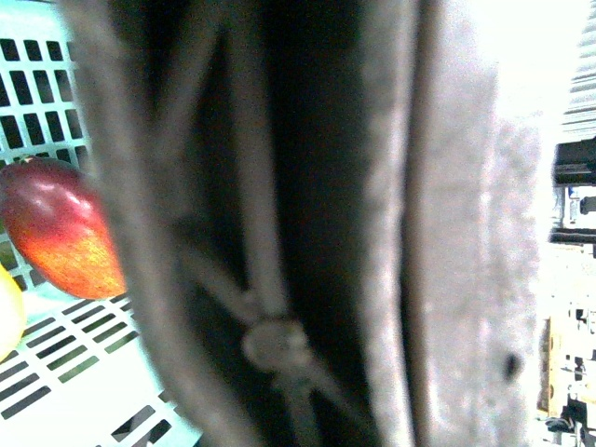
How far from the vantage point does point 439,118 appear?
0.066 m

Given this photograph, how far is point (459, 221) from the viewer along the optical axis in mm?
72

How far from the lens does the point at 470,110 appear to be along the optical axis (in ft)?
0.217
